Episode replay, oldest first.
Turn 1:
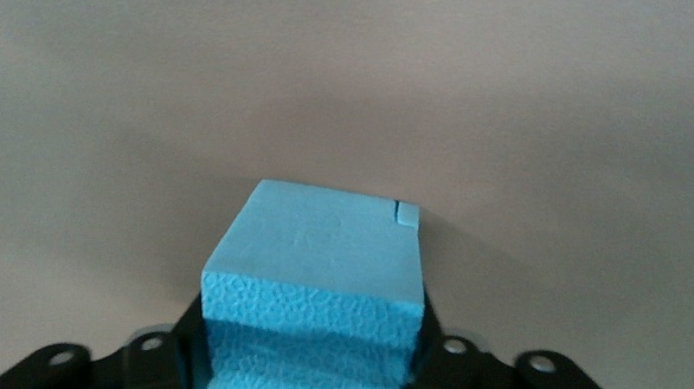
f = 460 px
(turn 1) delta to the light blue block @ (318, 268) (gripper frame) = right 0.003 m / up 0.032 m / back 0.038 m
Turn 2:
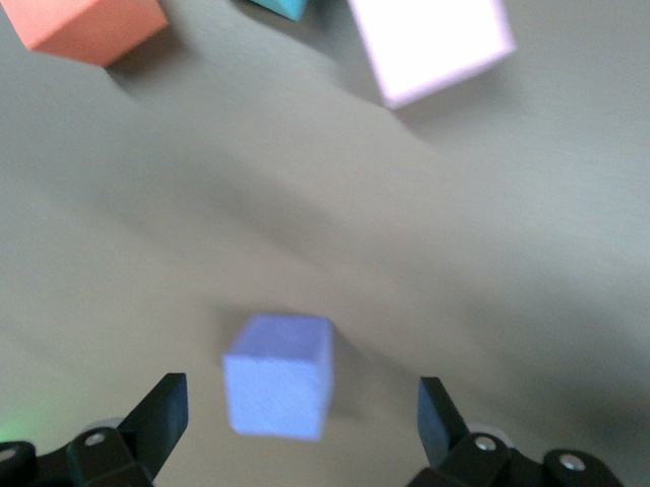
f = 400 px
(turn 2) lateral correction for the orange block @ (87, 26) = left 0.126 m
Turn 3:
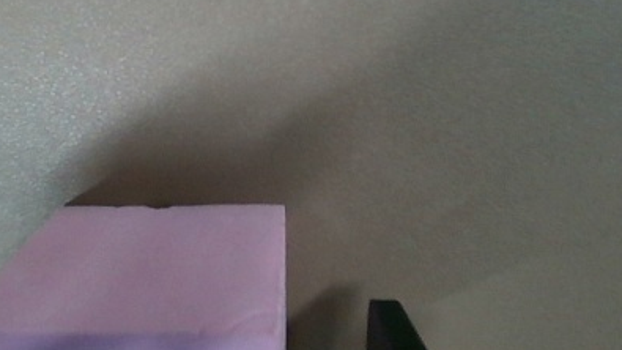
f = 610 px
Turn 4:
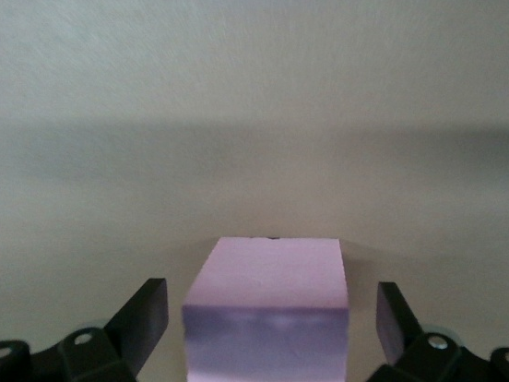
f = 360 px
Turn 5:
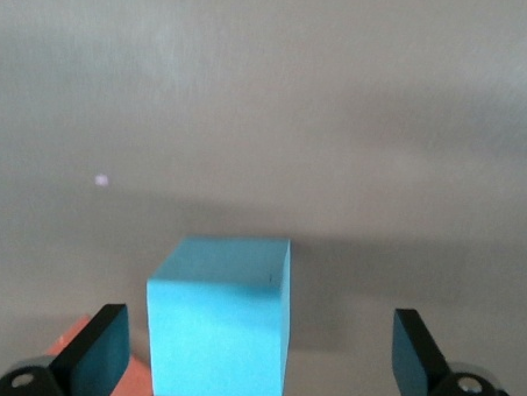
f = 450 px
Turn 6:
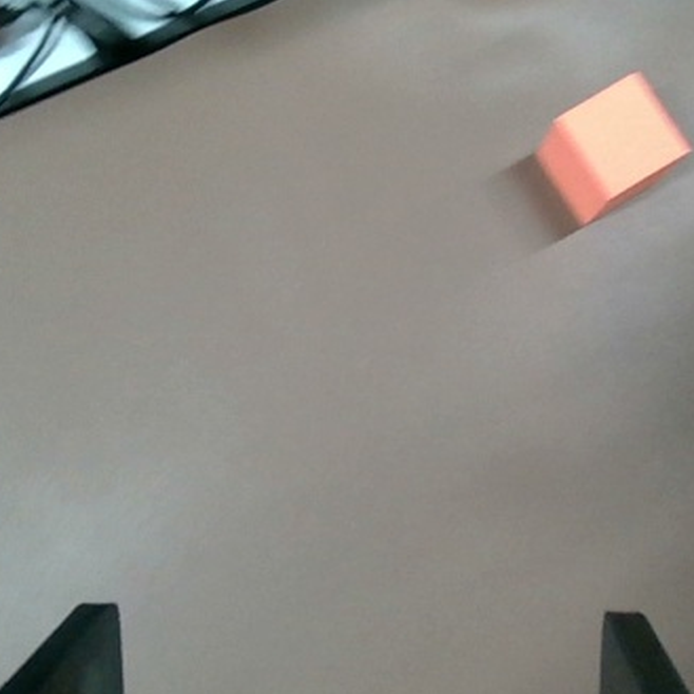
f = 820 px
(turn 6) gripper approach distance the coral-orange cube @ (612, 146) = 0.345 m
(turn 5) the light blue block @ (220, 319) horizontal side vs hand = left
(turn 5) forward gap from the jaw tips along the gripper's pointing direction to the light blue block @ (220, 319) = 0.039 m
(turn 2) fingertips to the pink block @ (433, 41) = 0.170 m
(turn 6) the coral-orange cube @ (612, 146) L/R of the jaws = right
